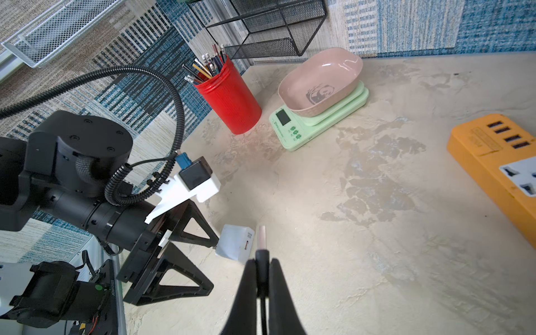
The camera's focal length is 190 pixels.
A grasp on the white charger block requires a jaw opening of about 60 millimetres.
The electronic scale seen at (307, 127) and the white charger block seen at (235, 243) sit about 241 millimetres from each other.
